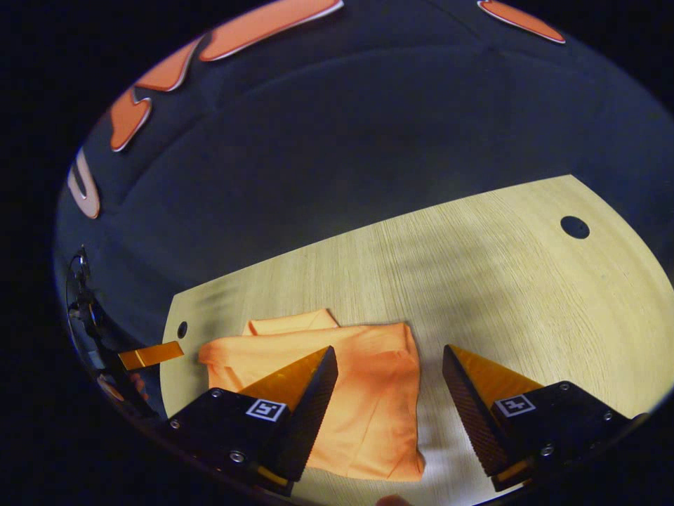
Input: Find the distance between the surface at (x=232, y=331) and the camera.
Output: Looks like 35.9 cm.
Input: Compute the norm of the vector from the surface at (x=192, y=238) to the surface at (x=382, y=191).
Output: Roughly 36.6 cm in a straight line.
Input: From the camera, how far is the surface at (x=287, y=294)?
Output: About 36.3 cm.
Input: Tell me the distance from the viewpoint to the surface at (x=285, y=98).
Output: Roughly 18.5 cm from the viewpoint.
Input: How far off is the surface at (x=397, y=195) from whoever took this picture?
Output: Depth: 32.8 cm.
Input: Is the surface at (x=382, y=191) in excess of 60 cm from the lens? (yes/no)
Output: No.
